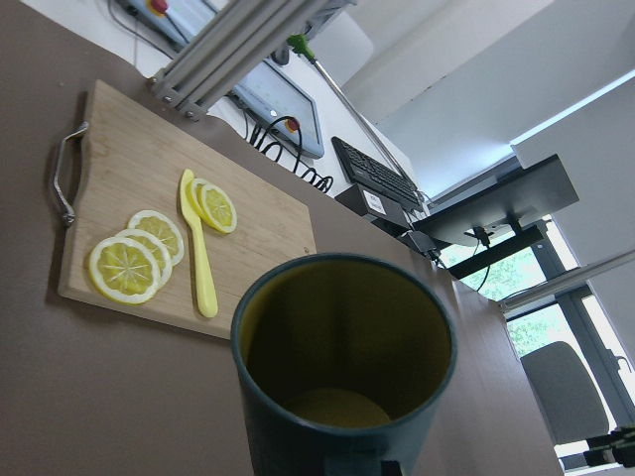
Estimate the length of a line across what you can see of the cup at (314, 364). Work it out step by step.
Real size ≈ 7.1 cm
Opposite edges: (236, 364), (453, 364)
Apparent size = 453 − 236 = 217 px
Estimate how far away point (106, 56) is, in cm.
51.0
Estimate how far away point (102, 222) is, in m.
0.384
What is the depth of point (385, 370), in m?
0.198
